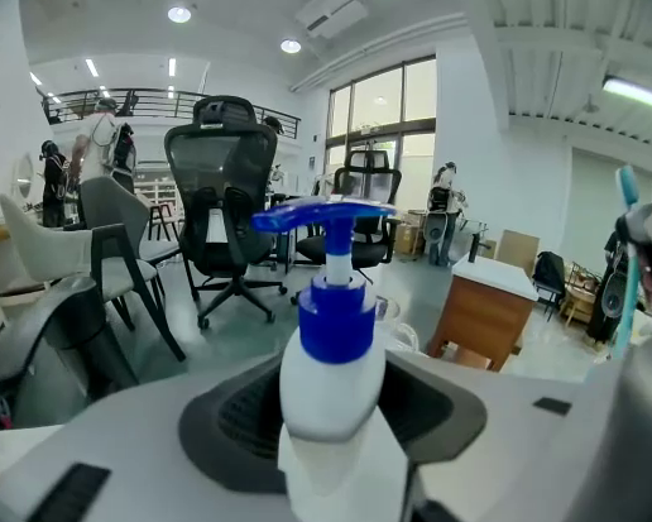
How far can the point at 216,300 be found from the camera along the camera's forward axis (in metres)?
1.015

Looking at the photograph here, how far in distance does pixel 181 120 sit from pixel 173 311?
18.400 ft

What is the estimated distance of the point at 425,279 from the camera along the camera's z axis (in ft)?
6.797

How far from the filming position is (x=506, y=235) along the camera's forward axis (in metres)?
2.291

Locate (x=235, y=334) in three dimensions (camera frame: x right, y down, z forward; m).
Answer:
(-0.487, 0.397, 0.942)

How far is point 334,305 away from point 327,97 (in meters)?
6.923

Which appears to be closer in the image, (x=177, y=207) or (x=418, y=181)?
(x=418, y=181)

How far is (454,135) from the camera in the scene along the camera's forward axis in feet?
8.769

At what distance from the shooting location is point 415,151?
3626mm

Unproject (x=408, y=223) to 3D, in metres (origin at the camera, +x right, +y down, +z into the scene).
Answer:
(1.556, -0.713, 3.371)

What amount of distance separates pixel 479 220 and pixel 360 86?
4.824 meters

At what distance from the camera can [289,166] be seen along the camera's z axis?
6.099 metres

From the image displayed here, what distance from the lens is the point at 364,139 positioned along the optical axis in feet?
14.475

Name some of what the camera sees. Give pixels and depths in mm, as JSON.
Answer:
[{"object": "bottle", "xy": [330, 368], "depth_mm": 74}]

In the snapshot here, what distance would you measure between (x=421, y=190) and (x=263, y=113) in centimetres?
521.0

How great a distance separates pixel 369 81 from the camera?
397.0 centimetres

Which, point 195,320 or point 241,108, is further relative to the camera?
point 195,320

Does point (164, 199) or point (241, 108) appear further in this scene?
point (164, 199)
